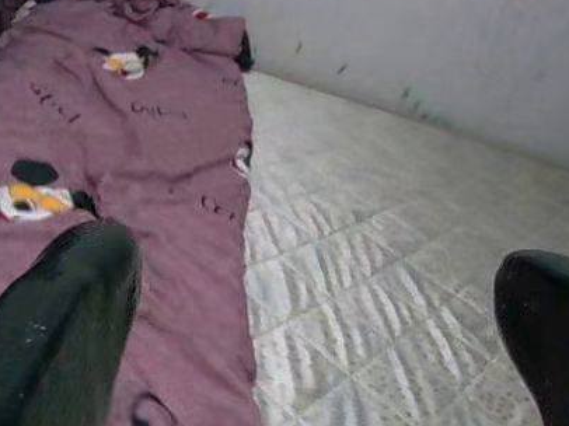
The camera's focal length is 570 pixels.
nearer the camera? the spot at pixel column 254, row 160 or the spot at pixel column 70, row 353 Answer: The nearer to the camera, of the spot at pixel column 254, row 160 and the spot at pixel column 70, row 353, is the spot at pixel column 70, row 353.
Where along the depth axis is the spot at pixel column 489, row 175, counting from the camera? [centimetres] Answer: Measured from the camera, the spot at pixel column 489, row 175 is 134.5 centimeters away.
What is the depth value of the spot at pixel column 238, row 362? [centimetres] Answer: From where the picture was taken, the spot at pixel column 238, row 362 is about 54.2 centimeters away.
